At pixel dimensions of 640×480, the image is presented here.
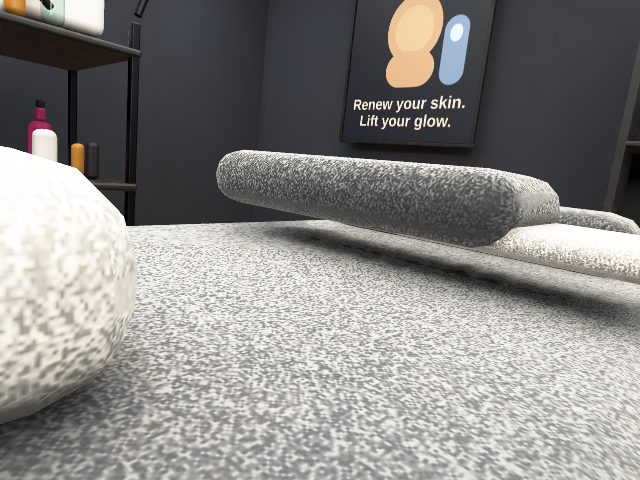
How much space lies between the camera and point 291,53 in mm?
3161

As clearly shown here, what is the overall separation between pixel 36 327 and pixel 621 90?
2.327 meters

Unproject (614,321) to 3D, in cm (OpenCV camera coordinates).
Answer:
(36.1, 10.0, 51.2)

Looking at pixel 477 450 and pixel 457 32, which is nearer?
pixel 477 450

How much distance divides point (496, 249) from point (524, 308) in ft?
0.272

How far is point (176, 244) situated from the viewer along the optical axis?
688mm

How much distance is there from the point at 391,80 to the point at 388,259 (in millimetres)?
2049

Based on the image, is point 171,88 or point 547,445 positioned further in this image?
point 171,88

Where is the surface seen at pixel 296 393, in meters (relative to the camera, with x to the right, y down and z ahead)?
(-0.015, 0.101, 0.273)

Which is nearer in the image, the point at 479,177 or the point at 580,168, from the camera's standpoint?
the point at 479,177

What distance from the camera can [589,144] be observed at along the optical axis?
1941 mm

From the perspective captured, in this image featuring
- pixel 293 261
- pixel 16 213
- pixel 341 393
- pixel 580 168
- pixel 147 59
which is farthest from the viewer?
pixel 147 59

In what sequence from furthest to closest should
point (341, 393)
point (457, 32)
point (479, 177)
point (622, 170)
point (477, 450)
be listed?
point (457, 32) > point (622, 170) > point (479, 177) > point (341, 393) > point (477, 450)

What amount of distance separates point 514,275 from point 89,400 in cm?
67.5

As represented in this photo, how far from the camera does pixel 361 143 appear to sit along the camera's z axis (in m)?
2.786

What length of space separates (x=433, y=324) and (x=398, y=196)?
0.208 meters

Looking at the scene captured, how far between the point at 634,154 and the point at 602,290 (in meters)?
1.269

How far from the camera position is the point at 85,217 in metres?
0.200

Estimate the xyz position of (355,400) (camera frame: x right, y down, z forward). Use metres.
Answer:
(0.023, 0.105, 0.272)

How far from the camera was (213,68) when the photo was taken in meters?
3.040

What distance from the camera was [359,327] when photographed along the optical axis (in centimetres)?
40.2

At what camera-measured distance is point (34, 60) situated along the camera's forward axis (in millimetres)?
1902

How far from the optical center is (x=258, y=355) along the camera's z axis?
0.322 m
